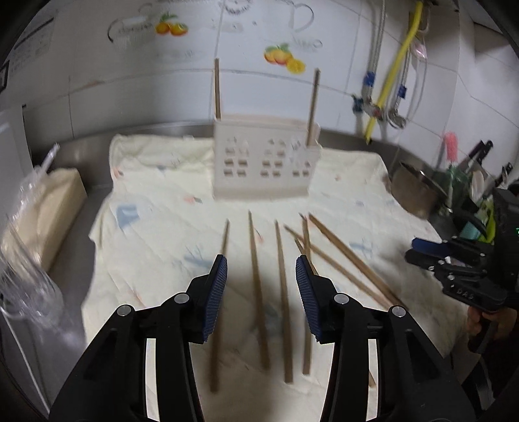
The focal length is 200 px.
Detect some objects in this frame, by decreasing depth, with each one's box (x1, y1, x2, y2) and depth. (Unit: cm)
metal pot: [391, 162, 447, 219]; 38.7 cm
white quilted cloth: [82, 135, 466, 422]; 27.3 cm
brown wooden chopstick: [309, 214, 405, 306]; 24.9 cm
brown wooden chopstick: [284, 225, 392, 308]; 22.0 cm
brown wooden chopstick: [248, 211, 270, 370]; 17.4 cm
brown wooden chopstick: [300, 214, 315, 375]; 17.4 cm
brown wooden chopstick: [275, 220, 293, 383]; 16.9 cm
brown wooden chopstick: [209, 219, 230, 392]; 16.4 cm

